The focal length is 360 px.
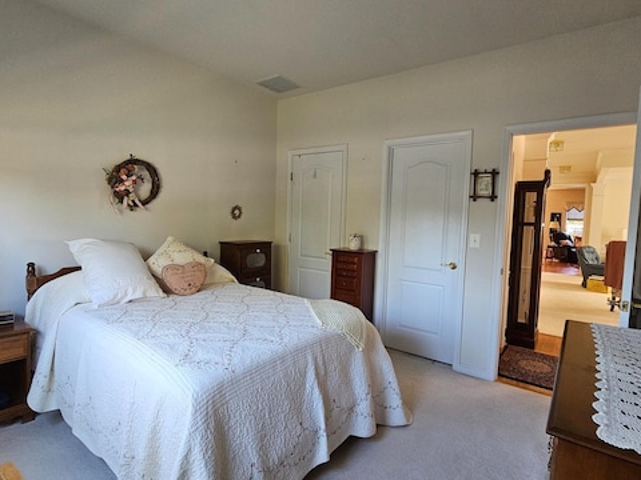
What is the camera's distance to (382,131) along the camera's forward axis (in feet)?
11.9

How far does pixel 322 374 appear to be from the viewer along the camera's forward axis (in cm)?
187

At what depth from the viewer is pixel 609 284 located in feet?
15.6

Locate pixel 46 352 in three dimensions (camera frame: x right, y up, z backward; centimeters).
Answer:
(-164, -68, -217)

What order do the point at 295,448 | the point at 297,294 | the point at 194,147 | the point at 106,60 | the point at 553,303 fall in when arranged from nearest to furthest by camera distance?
the point at 295,448 < the point at 106,60 < the point at 194,147 < the point at 297,294 < the point at 553,303

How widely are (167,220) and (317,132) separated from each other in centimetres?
187

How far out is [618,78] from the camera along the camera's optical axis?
2513mm

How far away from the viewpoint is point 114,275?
242cm

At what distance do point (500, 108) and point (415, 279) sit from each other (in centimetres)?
165

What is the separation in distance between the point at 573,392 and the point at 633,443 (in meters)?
0.29

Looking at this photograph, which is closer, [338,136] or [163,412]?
[163,412]

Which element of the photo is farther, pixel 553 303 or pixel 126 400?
pixel 553 303

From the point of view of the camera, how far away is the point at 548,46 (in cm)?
275

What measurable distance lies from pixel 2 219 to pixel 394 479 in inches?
113

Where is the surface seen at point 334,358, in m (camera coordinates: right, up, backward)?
(0.08, -0.64, -1.97)

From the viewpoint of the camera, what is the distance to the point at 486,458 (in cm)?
208

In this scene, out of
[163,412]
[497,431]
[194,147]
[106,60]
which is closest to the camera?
[163,412]

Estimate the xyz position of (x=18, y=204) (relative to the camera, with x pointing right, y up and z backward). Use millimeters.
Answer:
(-2047, 240, -2454)

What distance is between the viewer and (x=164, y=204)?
3.31 metres

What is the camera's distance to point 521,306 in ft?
13.0

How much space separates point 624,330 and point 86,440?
2.80m

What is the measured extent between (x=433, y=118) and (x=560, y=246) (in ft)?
33.9

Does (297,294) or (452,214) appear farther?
(297,294)
